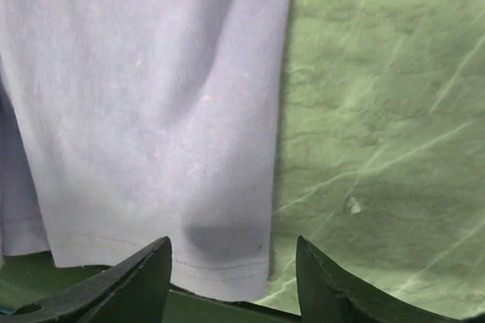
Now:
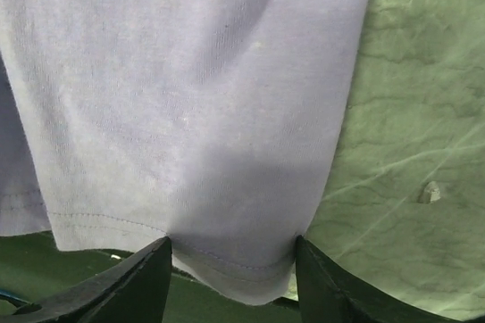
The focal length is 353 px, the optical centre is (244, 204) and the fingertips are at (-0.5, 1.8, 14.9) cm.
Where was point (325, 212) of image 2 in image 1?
[274, 225]
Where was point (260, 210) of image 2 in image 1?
[218, 223]
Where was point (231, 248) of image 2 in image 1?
[199, 256]
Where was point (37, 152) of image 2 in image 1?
[40, 184]
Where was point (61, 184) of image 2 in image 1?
[58, 210]
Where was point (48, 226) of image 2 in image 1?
[48, 246]
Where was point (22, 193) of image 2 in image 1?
[27, 218]
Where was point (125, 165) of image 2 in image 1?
[110, 193]
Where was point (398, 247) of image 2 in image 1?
[336, 253]
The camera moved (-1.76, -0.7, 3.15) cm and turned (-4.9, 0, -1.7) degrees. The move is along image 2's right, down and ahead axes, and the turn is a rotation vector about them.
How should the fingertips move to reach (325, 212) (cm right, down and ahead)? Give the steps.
In image 1: (274, 225)
Lens distortion: small
Corrected for the turn = (274, 225) rotated by (4.9, 0, 1.7) degrees = (274, 196)
Disparity in x = 274 - 325 = -51 px
Pixels from centre = 274 - 244 = 30 px
Depth = (focal length · move right - pixels from centre · move ahead) / disparity = (353 · (-1.76) - 30 · 3.15) / (-51) = (-621.28 - 94.5) / (-51) = -715.78 / (-51) = 14.0 cm
Right of the camera = (x - centre x) · depth / focal length = (325 - 244) · 14.0 / 353 = 3.2 cm
Down from the camera = (y - centre y) · depth / focal length = (212 - 204) · 14.0 / 353 = 0.3 cm
From the fingertips = (right, down, depth) - fingertips = (3.2, 0.3, 14.0) - (-0.5, 1.8, 14.9) = (3.7, -1.5, -0.9) cm
Between the fingers? maybe
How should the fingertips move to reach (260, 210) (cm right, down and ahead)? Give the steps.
In image 1: (218, 223)
Lens distortion: small
Corrected for the turn = (218, 223) rotated by (4.9, 0, 1.7) degrees = (218, 192)
Disparity in x = 218 - 260 = -42 px
Pixels from centre = 218 - 244 = -26 px
Depth = (focal length · move right - pixels from centre · move ahead) / disparity = (353 · (-1.76) - (-26) · 3.15) / (-42) = (-621.28 - (-81.9)) / (-42) = -539.38 / (-42) = 12.8 cm
Right of the camera = (x - centre x) · depth / focal length = (260 - 244) · 12.8 / 353 = 0.6 cm
Down from the camera = (y - centre y) · depth / focal length = (210 - 204) · 12.8 / 353 = 0.2 cm
From the fingertips = (right, down, depth) - fingertips = (0.6, 0.2, 12.8) - (-0.5, 1.8, 14.9) = (1.1, -1.6, -2.1) cm
Between the fingers? no
